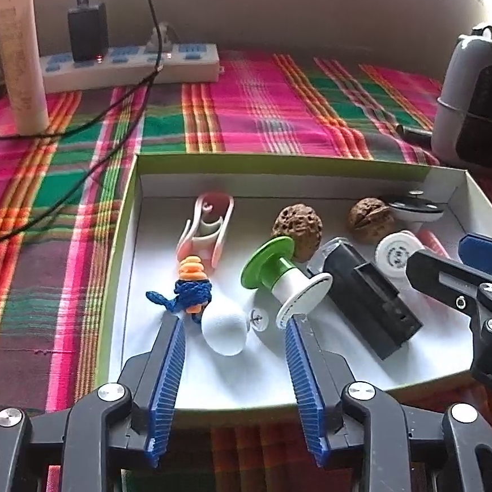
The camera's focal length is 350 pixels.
Prompt: Suppose the cream tube at 19,55 is rotated so it points at the black block at 370,298. Does it then point left or right in the camera's view?
[A] right
[B] left
Response: A

Prompt: If the black block at 370,298 stays put and the blue-orange knot toy at 189,290 is nudged sideways toward it, is the blue-orange knot toy at 189,290 nudged right or left?
[A] left
[B] right
Response: B

Prompt: If this photo were rotated 360 degrees, which side would the white round cap at 395,250 be on, right or left?
[A] right
[B] left
Response: A

Prompt: Suppose each object is pasted where the other one was. Is the white egg at 225,332 now to the left or right of the cream tube at 19,55?
[A] right
[B] left
Response: B

Prompt: If the blue-orange knot toy at 189,290 were packed so it is in the same image column as the green-and-white spool at 283,273, would that mean pushing it right?
[A] no
[B] yes
Response: B

